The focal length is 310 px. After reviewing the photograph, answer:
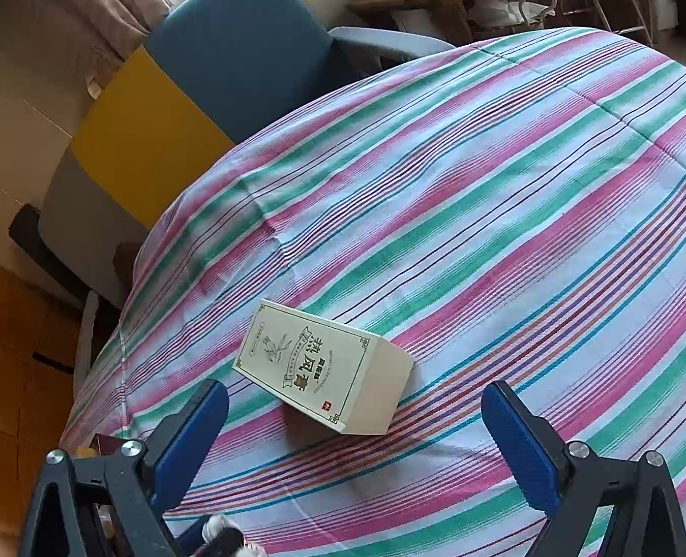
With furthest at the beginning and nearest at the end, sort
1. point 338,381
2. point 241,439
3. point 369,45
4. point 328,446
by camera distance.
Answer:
point 369,45, point 241,439, point 328,446, point 338,381

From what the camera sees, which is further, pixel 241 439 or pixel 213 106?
pixel 213 106

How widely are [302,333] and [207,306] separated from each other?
0.197m

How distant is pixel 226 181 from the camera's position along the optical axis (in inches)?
13.15

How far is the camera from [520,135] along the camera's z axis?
21.1 cm

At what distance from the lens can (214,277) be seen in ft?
1.075

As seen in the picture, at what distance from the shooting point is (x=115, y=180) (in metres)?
0.698

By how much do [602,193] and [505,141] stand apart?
0.094 metres

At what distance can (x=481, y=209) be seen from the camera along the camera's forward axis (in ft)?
0.666

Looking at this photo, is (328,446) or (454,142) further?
(454,142)

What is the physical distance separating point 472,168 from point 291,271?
17.7 centimetres

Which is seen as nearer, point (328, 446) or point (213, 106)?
point (328, 446)

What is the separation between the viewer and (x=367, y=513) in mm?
148

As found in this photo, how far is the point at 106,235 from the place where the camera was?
78.9 cm

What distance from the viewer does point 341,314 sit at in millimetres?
227

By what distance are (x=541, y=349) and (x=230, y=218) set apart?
0.314 m

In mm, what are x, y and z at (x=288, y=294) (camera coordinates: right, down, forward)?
(-47, 13, 265)

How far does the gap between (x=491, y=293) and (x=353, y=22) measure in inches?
43.33

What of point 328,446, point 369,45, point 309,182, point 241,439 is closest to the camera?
point 328,446

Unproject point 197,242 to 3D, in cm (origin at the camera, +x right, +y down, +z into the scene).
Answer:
(-16.9, -4.3, 33.5)

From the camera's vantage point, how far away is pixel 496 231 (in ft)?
0.623

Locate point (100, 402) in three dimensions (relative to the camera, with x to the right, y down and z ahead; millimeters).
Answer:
(-454, 222, 415)
